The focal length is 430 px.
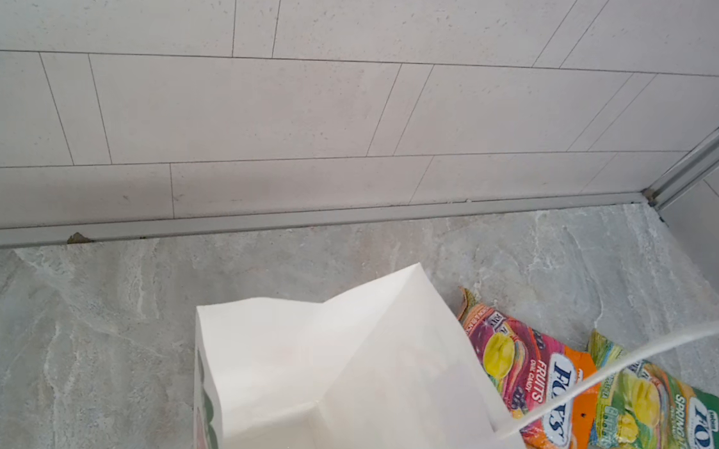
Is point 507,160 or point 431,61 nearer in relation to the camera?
point 431,61

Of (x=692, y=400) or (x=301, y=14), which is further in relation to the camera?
(x=692, y=400)

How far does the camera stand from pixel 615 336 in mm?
584

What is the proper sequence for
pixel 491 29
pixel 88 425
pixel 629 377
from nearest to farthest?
pixel 88 425, pixel 491 29, pixel 629 377

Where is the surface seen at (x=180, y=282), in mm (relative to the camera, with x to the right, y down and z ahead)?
(-197, 60, 441)

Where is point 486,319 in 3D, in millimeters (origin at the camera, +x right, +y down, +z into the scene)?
(134, 100, 495)

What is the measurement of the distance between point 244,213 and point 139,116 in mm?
180

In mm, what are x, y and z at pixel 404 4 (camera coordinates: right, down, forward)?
(36, -181, 397)

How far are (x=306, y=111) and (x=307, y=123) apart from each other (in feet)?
0.051

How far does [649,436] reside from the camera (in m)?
0.487

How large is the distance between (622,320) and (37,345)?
0.681 metres

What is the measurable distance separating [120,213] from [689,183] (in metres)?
0.844

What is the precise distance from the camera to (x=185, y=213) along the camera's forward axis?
0.505 metres

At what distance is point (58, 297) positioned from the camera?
39.1 centimetres

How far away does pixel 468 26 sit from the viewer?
0.436m

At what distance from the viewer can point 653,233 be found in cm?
72.4

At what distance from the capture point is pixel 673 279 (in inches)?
26.69

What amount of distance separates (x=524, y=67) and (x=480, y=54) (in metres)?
0.064

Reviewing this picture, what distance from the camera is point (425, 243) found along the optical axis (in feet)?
1.895

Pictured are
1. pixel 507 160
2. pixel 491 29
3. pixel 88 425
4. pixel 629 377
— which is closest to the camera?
pixel 88 425

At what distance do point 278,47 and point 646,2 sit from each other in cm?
37.4

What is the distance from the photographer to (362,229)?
559 mm

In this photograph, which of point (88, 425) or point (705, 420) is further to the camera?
point (705, 420)
